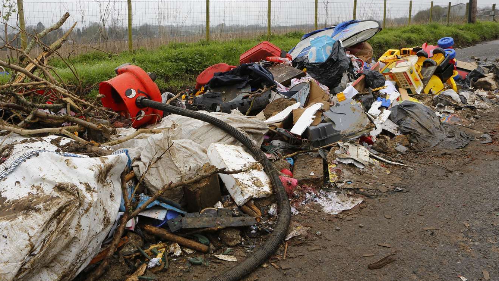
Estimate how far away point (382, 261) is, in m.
2.34
